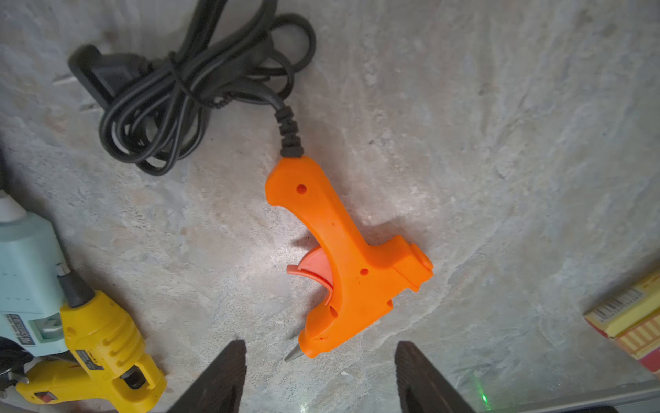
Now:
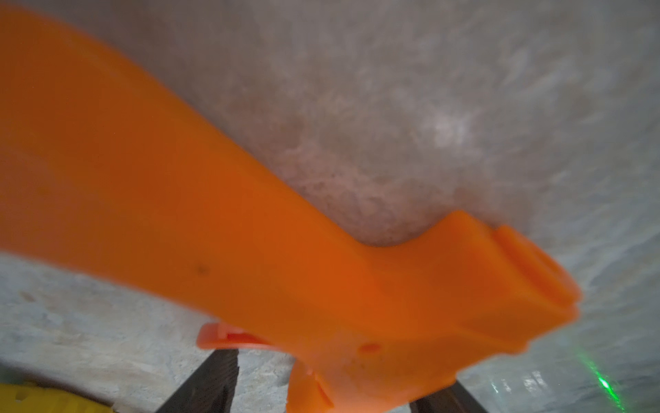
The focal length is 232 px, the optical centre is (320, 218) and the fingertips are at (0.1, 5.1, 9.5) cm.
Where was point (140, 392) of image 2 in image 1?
[179, 327]
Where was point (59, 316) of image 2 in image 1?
[188, 247]
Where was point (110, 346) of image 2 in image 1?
[197, 277]
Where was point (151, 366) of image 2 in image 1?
[208, 300]
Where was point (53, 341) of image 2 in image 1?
[164, 266]
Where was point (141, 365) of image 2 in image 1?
[203, 298]
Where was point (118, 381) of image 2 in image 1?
[172, 312]
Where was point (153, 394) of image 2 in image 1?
[186, 332]
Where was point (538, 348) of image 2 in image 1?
[431, 326]
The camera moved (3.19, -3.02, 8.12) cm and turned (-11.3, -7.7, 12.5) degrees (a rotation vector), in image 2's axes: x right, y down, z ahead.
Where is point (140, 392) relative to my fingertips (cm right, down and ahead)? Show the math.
Match in image 1: (179, 327)
Lens distortion: small
Corrected for the turn = (179, 327) rotated by (11.3, 7.7, -12.5) degrees = (245, 291)
Parallax in x = 245 - 140 = 105 px
Pixels from centre = 245 - 320 = -75 px
Depth = (focal length · move right - pixels from centre · move ahead) / parallax = (232 · 3.19 - (-75) · 8.12) / 105 = (740.08 - (-609)) / 105 = 1349.08 / 105 = 12.8 cm
Right of the camera ≈ -9.9 cm
Down from the camera ≈ 8.9 cm
Offset = (right, down, depth) - fingertips = (-9.9, 8.9, 12.8) - (0.1, 5.1, 9.5) = (-10.0, 3.8, 3.3) cm
Would the fingertips close on that exact spot? no
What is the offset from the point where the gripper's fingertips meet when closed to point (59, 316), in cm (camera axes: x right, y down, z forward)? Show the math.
Match in image 1: (188, 247)
Lens distortion: small
Corrected for the turn = (188, 247) rotated by (11.3, 7.7, -12.5) degrees = (232, 224)
Parallax in x = 232 - 59 = 173 px
Pixels from centre = 232 - 320 = -88 px
Depth = (focal length · move right - pixels from centre · move ahead) / parallax = (232 · 3.19 - (-88) · 8.12) / 173 = (740.08 - (-714.56)) / 173 = 1454.64 / 173 = 8.4 cm
Right of the camera ≈ -9.5 cm
Down from the camera ≈ 3.3 cm
Offset = (right, down, depth) - fingertips = (-9.5, 3.3, 8.4) - (0.1, 5.1, 9.5) = (-9.6, -1.8, -1.1) cm
Would the fingertips close on that exact spot? no
